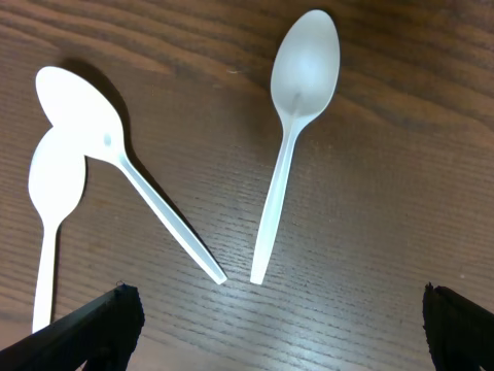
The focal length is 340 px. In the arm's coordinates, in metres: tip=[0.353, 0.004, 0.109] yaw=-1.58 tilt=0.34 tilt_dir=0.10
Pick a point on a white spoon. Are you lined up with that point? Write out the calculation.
White spoon: at (57, 173)
Going straight down, the gripper lands at: (284, 216)
Offset right in the picture ≈ -0.148 m
Offset up in the picture ≈ 0.027 m
Picture right, in the arm's axes = (cos(yaw), sin(yaw)) = (cos(-1.58), sin(-1.58)) = (-0.009, -1.000)
Picture up, in the arm's axes = (-sin(yaw), cos(yaw)) = (1.000, -0.009)
Move = offset right × picture right + offset up × picture up = -0.148 × (-0.009, -1.000) + 0.027 × (1.000, -0.009) = (0.028, 0.148) m
Goal = tip + move = (0.353, 0.004) + (0.028, 0.148) = (0.381, 0.152) m
Distance to move = √(0.028² + 0.148²) = 0.151 m
Lined up (within 0.02 m)? 0.151 ≥ 0.02, so no
